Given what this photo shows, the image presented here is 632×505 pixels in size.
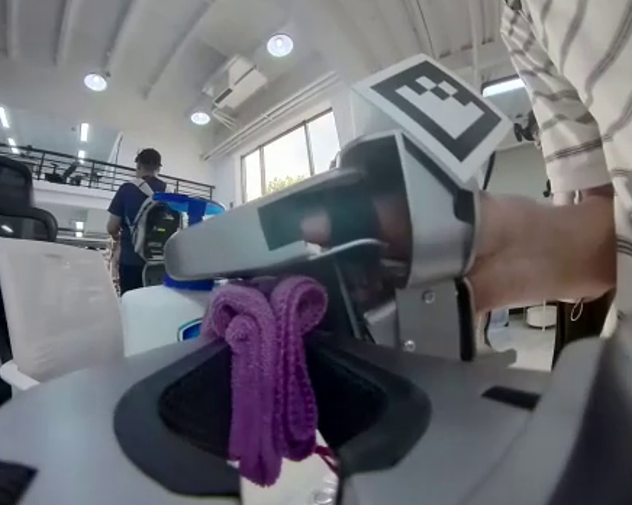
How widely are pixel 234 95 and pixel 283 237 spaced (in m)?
5.994

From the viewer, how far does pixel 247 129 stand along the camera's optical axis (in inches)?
196.74

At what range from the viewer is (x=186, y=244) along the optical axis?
105mm

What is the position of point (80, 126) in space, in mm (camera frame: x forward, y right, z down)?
(2910, -5736, -3090)

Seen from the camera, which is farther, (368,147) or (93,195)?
(93,195)

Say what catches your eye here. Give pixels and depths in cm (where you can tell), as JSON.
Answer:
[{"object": "folded purple cloth", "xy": [270, 372], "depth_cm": 6.4}, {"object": "dispenser", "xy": [155, 317]}]

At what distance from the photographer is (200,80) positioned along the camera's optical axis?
13.136 ft

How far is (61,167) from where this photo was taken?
2606mm

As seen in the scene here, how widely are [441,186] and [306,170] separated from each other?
525.1 centimetres

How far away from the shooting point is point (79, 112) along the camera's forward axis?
266.7 centimetres

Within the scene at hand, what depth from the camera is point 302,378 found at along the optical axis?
0.224 ft

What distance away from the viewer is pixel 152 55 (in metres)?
2.924

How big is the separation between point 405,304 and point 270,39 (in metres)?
4.965

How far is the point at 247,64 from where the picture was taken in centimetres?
352.0

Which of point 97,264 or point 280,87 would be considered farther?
point 280,87

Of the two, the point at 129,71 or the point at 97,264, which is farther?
the point at 129,71

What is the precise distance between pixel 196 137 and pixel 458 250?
24.337 feet

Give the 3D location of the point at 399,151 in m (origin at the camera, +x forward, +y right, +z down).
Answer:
(0.100, 0.042, -0.047)
